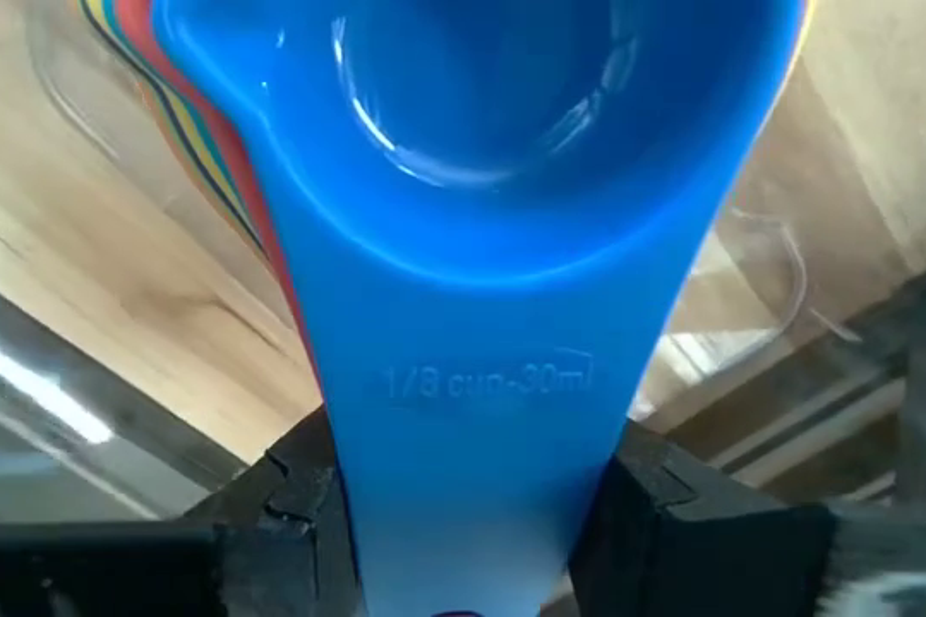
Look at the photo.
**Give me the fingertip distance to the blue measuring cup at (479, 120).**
About 60 millimeters.

